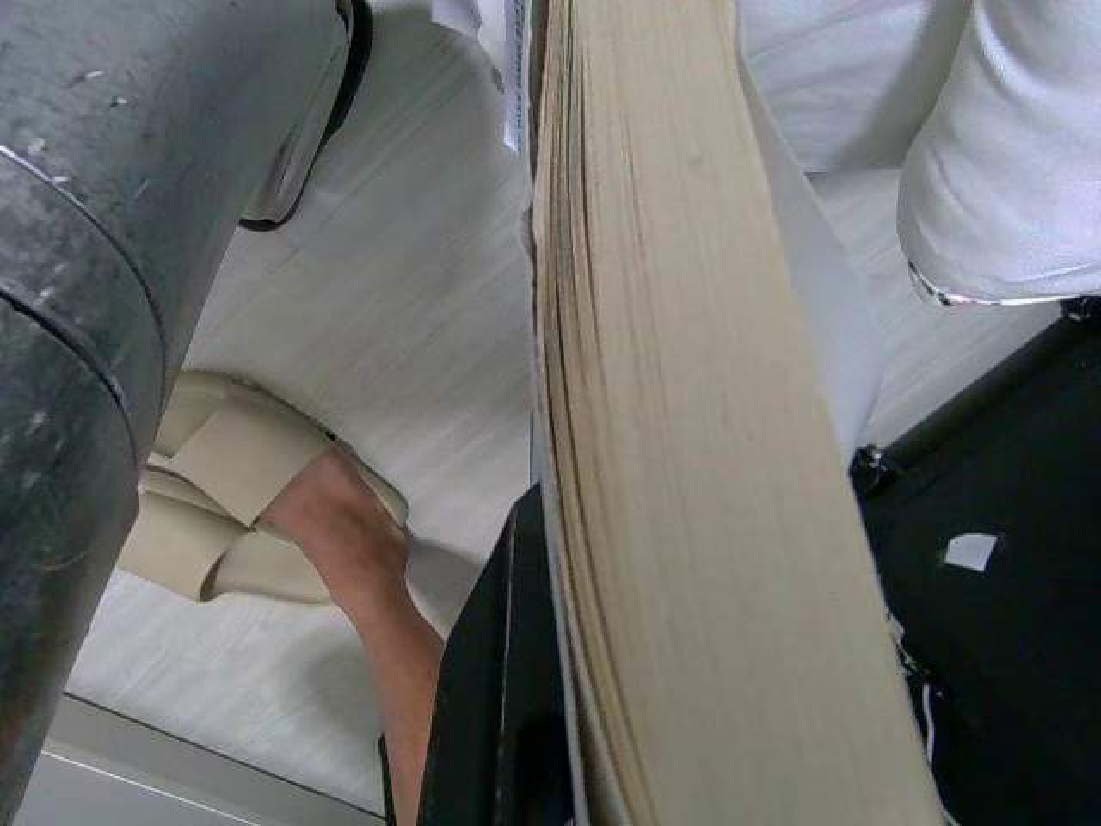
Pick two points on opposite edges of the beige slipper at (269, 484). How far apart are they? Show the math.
True size: about 10.5 cm
Endpoints: (244, 523), (311, 421)
Size in pixels = sqrt((311 - 244)^2 + (523 - 421)^2) = 122 px
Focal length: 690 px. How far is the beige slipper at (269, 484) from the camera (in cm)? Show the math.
Distance from the camera = focal length * true size / size in pixels = 690 * 10.5 / 122 = 59.4 cm
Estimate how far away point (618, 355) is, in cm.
6.4
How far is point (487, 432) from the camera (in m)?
0.647
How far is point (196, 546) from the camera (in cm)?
60.0
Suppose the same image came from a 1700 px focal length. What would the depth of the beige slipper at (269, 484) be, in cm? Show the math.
Distance from the camera = focal length * true size / size in pixels = 1700 * 10.5 / 122 = 146.3 cm
